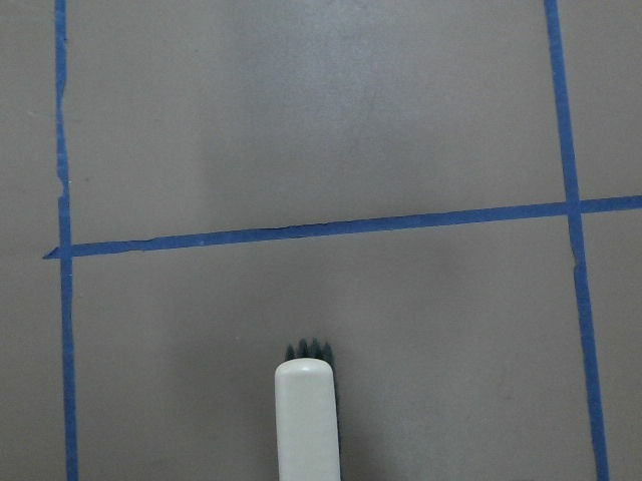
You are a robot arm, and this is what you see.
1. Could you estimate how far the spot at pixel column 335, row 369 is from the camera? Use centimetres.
35.6
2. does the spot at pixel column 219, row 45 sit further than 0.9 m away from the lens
nope
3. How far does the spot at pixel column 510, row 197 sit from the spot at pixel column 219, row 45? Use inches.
10.3
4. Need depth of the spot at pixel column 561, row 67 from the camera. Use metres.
0.359
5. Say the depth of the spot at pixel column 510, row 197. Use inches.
14.0
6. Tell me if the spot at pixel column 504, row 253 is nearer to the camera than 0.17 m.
nope
